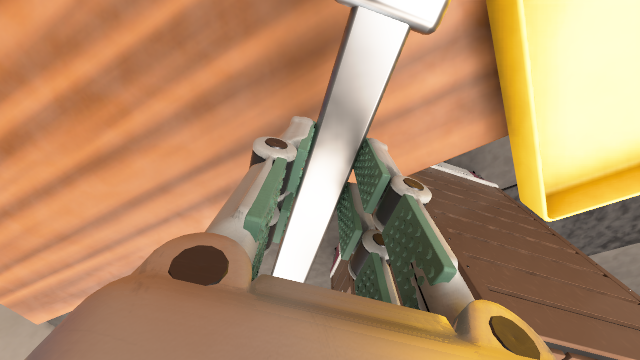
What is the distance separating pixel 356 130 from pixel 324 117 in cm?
1.8

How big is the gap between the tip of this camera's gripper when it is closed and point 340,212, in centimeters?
2.4

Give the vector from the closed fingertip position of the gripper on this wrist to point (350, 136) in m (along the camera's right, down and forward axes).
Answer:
(0.013, -0.024, -0.002)

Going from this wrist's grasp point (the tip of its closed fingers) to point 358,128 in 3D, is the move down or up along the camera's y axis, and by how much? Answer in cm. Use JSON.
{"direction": "up", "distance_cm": 2.8}

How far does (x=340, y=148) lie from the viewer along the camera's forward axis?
5.14 inches

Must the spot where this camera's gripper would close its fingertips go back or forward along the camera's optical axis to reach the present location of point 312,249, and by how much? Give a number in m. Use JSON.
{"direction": "forward", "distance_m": 0.038}

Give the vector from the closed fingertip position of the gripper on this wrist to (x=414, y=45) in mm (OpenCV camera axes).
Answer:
(70, -106, 57)

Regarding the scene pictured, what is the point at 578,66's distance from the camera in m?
0.184

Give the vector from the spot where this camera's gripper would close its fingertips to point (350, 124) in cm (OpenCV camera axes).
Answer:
(1.2, -3.0, -0.5)

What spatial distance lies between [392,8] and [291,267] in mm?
164

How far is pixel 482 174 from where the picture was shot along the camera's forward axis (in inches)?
45.61

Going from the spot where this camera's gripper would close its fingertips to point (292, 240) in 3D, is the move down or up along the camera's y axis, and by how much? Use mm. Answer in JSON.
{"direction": "down", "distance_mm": 40}

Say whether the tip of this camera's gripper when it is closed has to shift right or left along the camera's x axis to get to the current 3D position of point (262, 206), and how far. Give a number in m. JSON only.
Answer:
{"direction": "left", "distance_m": 0.017}

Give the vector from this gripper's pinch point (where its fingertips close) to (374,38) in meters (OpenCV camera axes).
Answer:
(0.020, -0.063, -0.024)

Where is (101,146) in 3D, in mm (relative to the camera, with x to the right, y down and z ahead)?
(-219, -34, 240)

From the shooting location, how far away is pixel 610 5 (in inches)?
6.52

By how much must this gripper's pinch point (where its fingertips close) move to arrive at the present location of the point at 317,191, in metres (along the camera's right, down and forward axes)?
(-0.005, 0.006, 0.015)

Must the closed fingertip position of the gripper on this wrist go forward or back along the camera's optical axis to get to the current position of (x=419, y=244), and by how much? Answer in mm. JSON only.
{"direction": "back", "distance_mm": 62}

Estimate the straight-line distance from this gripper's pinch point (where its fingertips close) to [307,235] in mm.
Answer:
50

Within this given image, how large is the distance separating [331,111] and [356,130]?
1.6 centimetres
